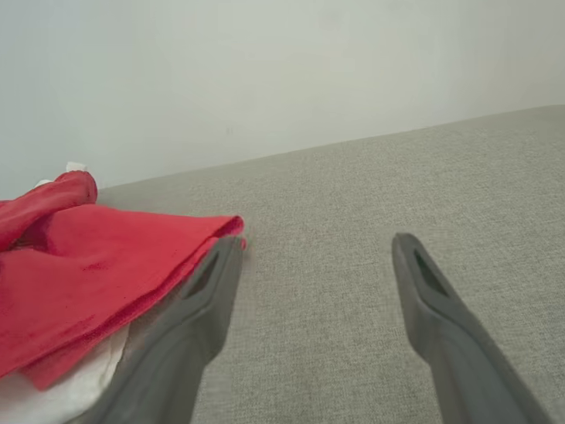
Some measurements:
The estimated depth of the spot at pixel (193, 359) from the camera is 7.9 centimeters.
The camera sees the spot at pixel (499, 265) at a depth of 20.7 centimeters.
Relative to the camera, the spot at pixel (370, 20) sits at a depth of 53.3 centimeters.
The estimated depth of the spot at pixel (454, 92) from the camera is 56.3 centimeters.
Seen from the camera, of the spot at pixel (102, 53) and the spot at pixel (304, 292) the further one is the spot at pixel (102, 53).
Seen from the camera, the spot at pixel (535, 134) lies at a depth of 34.7 centimeters.
